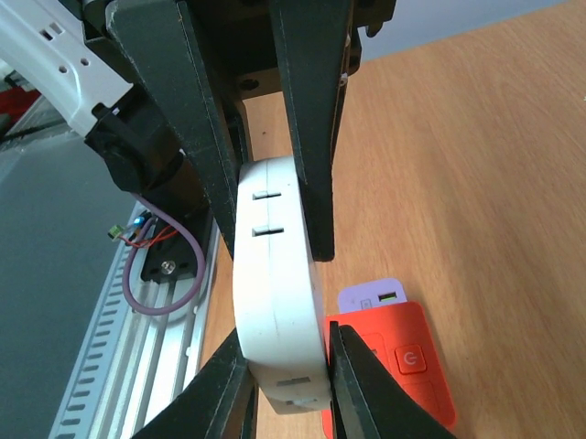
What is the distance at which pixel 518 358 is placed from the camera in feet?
0.77

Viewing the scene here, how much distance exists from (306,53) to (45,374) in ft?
1.33

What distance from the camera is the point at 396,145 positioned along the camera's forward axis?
1.297 ft

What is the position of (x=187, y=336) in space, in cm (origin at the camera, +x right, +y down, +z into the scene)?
(-9.4, 10.8, 32.6)

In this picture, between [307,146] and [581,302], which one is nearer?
[307,146]

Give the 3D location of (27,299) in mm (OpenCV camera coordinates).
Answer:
(-315, 99, 426)

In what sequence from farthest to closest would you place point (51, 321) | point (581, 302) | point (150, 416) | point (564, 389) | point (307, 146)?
point (51, 321) → point (150, 416) → point (581, 302) → point (564, 389) → point (307, 146)

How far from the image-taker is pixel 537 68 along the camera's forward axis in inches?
15.95

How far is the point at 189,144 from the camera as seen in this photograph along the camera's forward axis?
95mm

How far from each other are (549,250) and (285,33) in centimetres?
27.9

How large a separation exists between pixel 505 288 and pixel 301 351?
24.6 centimetres

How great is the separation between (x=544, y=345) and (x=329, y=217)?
222mm

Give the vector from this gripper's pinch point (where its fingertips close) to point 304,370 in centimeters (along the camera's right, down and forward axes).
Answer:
(0.2, 0.0, -1.7)

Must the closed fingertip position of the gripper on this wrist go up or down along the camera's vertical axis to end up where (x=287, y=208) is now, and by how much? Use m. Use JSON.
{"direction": "up", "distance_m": 0.036}

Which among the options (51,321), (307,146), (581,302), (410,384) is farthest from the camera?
(51,321)

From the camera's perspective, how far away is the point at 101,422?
0.966 ft

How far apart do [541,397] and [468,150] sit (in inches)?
8.99

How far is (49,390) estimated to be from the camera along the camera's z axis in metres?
0.33

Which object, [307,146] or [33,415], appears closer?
[307,146]

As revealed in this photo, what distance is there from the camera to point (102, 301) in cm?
38.3

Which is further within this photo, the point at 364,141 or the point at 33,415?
the point at 364,141

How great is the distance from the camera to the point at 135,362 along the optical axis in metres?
0.32

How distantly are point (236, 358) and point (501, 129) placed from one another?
38.6 centimetres

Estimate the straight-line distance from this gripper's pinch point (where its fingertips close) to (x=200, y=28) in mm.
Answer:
89

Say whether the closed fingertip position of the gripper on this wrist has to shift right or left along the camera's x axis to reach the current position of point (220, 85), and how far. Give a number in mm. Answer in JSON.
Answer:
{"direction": "left", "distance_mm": 22}

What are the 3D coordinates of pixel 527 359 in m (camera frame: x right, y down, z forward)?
(0.154, 0.093, 0.231)

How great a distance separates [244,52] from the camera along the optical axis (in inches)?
4.97
